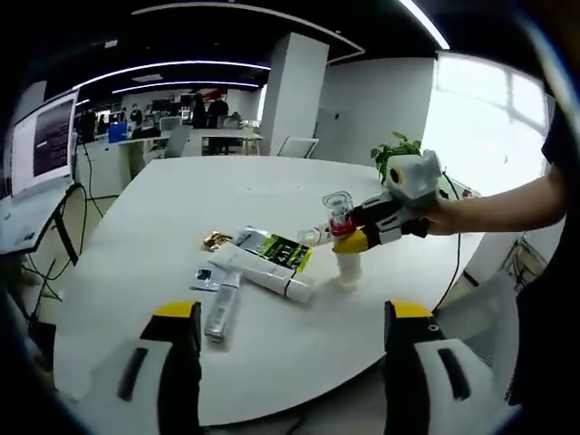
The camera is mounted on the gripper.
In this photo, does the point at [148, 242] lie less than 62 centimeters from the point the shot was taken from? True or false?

True

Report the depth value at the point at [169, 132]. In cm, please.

About 206.7 centimeters

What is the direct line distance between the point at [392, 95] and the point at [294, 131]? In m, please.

About 1.731 meters

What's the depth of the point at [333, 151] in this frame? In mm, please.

About 3497 millimeters

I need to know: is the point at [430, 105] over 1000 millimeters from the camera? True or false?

True

